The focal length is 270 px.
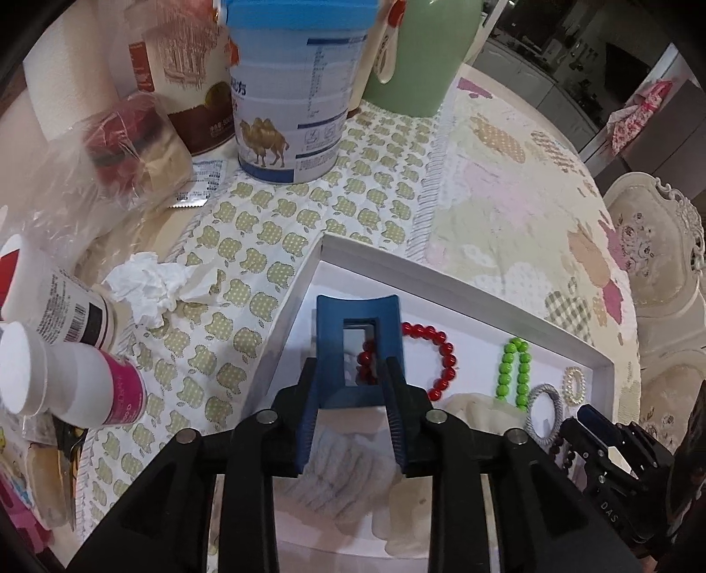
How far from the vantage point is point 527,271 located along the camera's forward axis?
23.9 cm

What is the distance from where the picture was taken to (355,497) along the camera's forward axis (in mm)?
112

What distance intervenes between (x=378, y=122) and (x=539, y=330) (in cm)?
28.2

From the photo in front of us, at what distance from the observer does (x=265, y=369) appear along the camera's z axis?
5.66 inches

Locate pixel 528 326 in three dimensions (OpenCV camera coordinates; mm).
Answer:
(145, 25, 190)

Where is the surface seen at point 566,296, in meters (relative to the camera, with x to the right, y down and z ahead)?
(0.247, 0.000, 0.244)

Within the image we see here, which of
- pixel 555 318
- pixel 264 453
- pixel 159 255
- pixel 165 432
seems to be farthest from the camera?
pixel 555 318

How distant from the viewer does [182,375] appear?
0.481ft

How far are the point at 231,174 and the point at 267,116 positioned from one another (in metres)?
0.080

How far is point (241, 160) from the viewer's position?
0.208 m

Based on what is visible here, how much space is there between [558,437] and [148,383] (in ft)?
1.115

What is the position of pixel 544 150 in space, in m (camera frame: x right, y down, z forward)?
(0.376, -0.286, 0.378)

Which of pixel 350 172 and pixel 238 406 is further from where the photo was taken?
pixel 350 172

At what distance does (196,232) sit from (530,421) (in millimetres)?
318

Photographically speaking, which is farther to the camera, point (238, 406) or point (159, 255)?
point (159, 255)

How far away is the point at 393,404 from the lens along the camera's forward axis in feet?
0.300

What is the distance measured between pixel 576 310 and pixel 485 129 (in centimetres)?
30.5

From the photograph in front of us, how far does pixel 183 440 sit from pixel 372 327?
124 mm

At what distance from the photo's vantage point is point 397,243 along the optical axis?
0.704 ft

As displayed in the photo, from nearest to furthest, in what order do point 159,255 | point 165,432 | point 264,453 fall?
1. point 264,453
2. point 165,432
3. point 159,255

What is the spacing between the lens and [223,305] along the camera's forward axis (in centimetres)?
17.0

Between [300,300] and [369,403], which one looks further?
[300,300]

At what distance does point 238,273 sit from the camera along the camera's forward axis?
0.591 ft
